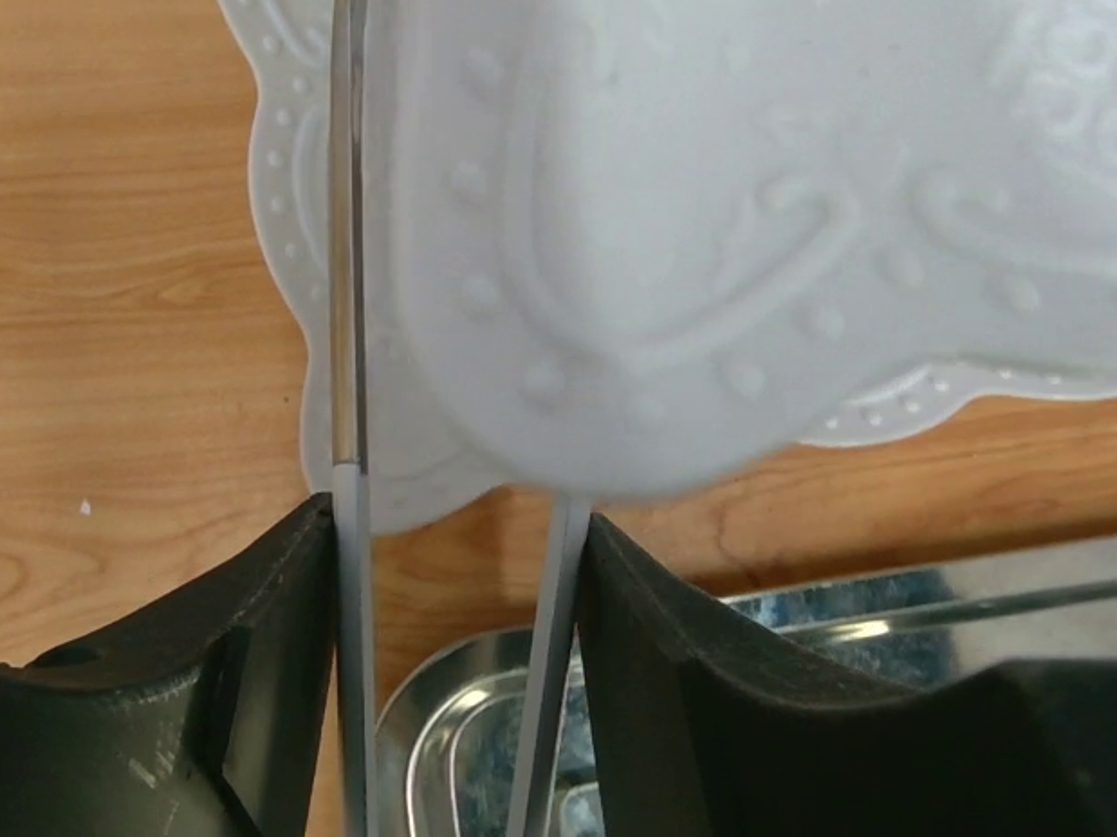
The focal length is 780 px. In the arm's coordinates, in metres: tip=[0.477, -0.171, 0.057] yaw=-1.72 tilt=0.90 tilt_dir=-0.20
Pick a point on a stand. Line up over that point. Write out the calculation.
Stand: pixel (769, 224)
Where the gripper would land: (453, 509)
Error right in the picture ≈ 0.067 m
Error up in the picture ≈ 0.066 m
Picture right, in the arm's axes = (cos(yaw), sin(yaw)) = (cos(-1.72), sin(-1.72)) = (-0.149, -0.989)
Picture up, in the arm's axes = (-sin(yaw), cos(yaw)) = (0.989, -0.149)
Move = error right · picture right + error up · picture up = 0.067 · (-0.149, -0.989) + 0.066 · (0.989, -0.149) = (0.055, -0.076) m
Target = tip + move = (0.477, -0.171) + (0.055, -0.076) = (0.532, -0.247) m
Length of the move = √(0.055² + (-0.076)²) = 0.094 m
Lined up already (within 0.02 m)? 0.094 ≥ 0.02, so no
